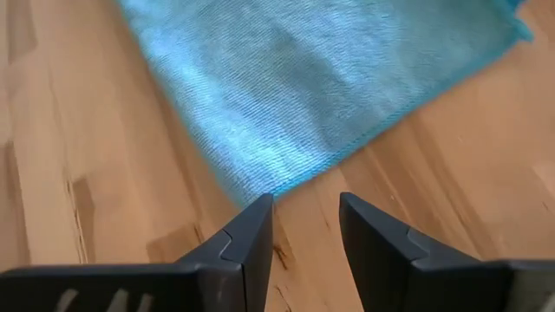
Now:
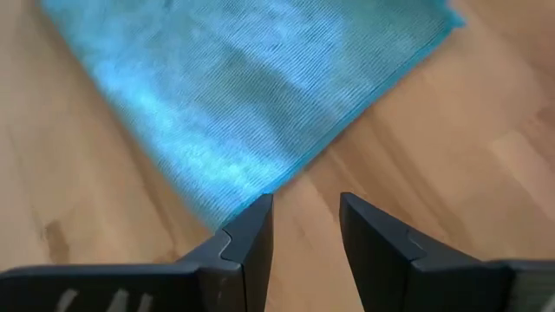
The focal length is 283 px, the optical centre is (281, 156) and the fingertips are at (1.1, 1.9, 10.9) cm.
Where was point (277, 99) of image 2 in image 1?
[322, 89]
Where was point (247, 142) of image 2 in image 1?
[286, 127]
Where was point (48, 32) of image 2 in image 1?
out of view
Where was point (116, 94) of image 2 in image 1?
[160, 61]
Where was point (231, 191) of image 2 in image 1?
[265, 173]
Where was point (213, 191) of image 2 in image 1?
[248, 171]
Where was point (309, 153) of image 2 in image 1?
[347, 148]
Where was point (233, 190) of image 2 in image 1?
[268, 173]
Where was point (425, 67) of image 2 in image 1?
[480, 77]
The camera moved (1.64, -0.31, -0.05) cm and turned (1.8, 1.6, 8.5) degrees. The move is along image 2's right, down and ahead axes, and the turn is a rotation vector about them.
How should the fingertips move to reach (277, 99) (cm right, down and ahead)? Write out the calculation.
In image 1: (322, 89)
Lens distortion: small
Corrected for the turn = (322, 89) rotated by (-1.8, -1.6, -8.5) degrees = (304, 94)
Disparity in x = 304 − 277 = 27 px
Pixels from centre = 304 − 281 = 23 px
Depth = (focal length × move right − pixels from centre × move ahead) ÷ disparity = (283 × 1.64 − 23 × (-0.05)) ÷ 27 = (464.12 − (-1.15)) ÷ 27 = 465.27 ÷ 27 = 17.2 cm
Right of the camera = (x − centre x) × depth ÷ focal length = (277 − 281) × 17.2 ÷ 283 = -0.2 cm
Down from the camera = (y − centre y) × depth ÷ focal length = (99 − 156) × 17.2 ÷ 283 = -3.5 cm
From the fingertips = (right, down, depth) − fingertips = (-0.2, -3.5, 17.2) − (1.1, 1.9, 10.9) = (-1.3, -5.4, 6.3) cm
Between the fingers? no
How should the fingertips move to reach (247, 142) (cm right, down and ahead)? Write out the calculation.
In image 1: (286, 127)
Lens distortion: small
Corrected for the turn = (286, 127) rotated by (-1.8, -1.6, -8.5) degrees = (274, 136)
Disparity in x = 274 − 247 = 27 px
Pixels from centre = 274 − 281 = -7 px
Depth = (focal length × move right − pixels from centre × move ahead) ÷ disparity = (283 × 1.64 − (-7) × (-0.05)) ÷ 27 = (464.12 − 0.35) ÷ 27 = 463.77 ÷ 27 = 17.2 cm
Right of the camera = (x − centre x) × depth ÷ focal length = (247 − 281) × 17.2 ÷ 283 = -2.1 cm
Down from the camera = (y − centre y) × depth ÷ focal length = (142 − 156) × 17.2 ÷ 283 = -0.9 cm
From the fingertips = (right, down, depth) − fingertips = (-2.1, -0.9, 17.2) − (1.1, 1.9, 10.9) = (-3.2, -2.8, 6.3) cm
Between the fingers? no
